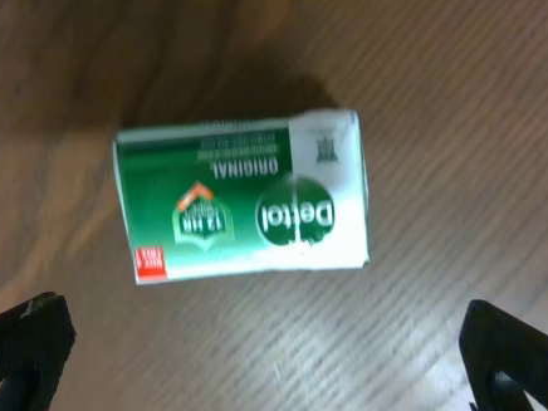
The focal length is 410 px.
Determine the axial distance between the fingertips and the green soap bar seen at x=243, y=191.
5.6 centimeters
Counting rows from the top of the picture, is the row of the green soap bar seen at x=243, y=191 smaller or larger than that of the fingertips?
smaller
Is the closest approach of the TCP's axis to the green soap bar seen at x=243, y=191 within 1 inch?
yes
